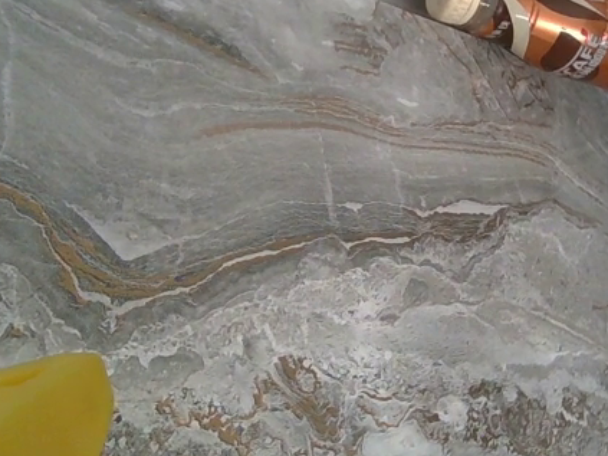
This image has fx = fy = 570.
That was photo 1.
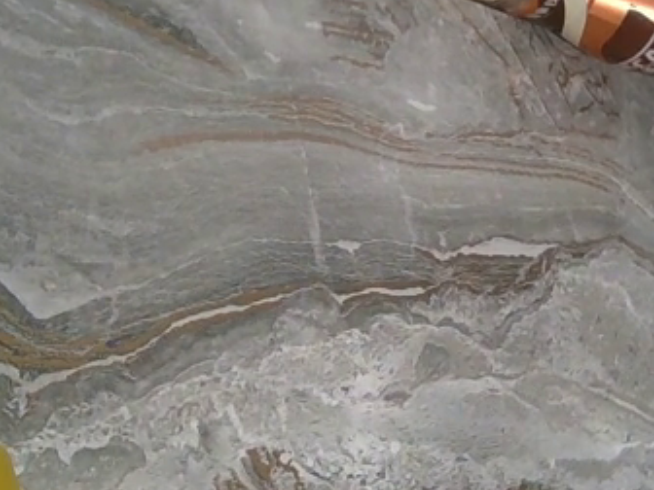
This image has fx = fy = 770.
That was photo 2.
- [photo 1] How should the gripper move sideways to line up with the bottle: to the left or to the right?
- right
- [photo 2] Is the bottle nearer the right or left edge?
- right
